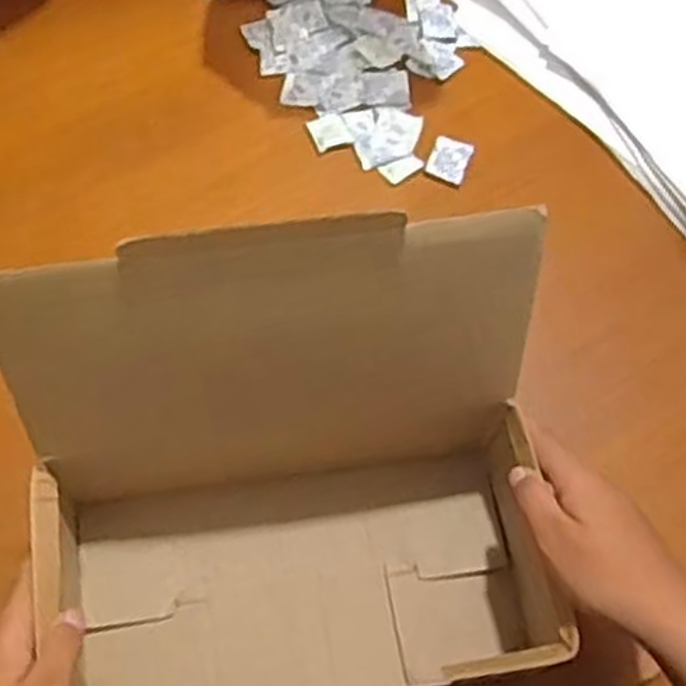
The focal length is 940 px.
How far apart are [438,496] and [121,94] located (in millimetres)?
404

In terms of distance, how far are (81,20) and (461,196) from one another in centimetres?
35.1

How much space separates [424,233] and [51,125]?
1.344 ft

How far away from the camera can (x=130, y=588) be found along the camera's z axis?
58.4 centimetres

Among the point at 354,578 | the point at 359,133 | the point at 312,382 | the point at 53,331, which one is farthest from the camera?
the point at 359,133

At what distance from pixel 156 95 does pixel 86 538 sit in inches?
13.96

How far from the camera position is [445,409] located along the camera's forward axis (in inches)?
21.68

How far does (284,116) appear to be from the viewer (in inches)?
28.97

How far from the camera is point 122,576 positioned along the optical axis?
23.13 inches

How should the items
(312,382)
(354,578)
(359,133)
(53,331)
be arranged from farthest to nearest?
(359,133) > (354,578) > (312,382) > (53,331)

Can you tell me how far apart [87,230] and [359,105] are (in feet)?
0.760

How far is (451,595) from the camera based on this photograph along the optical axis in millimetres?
592

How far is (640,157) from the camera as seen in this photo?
725 mm

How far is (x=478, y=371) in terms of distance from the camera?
522mm

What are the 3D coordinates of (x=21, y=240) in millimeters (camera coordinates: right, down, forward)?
(-240, -77, 698)

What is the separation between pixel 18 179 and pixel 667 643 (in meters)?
0.550

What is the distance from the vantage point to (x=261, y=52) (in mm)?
757

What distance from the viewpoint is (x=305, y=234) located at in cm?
42.9

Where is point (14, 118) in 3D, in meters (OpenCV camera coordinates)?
(-0.260, -0.178, 0.737)

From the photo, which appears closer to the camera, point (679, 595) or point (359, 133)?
point (679, 595)

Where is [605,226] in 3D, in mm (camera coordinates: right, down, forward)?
(192, -86, 695)

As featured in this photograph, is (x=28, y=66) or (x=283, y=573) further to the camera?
(x=28, y=66)

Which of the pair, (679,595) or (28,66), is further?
(28,66)
